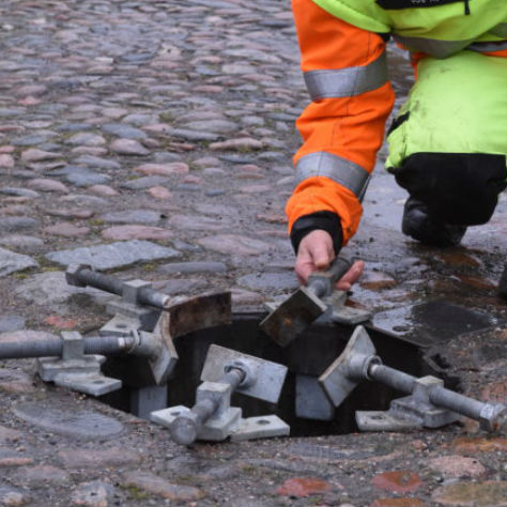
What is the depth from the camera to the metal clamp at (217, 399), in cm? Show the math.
Edge pixels: (151, 421), (285, 422)
True size parallel to the image plane ≈ 27.0 cm
Size in the image = √((285 - 151)² + (422 - 421)²) = 134 px
Focal length ≈ 1380 px
Depth = focal length · true size / size in the image = 1380 · 27.0 / 134 = 278.1 cm
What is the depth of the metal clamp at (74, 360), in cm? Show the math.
Edge pixels: (61, 332), (120, 388)
True size parallel to the image plane ≈ 17.3 cm
Size in the image = √((120 - 61)² + (388 - 332)²) = 81 px
Depth = focal length · true size / size in the image = 1380 · 17.3 / 81 = 294.7 cm
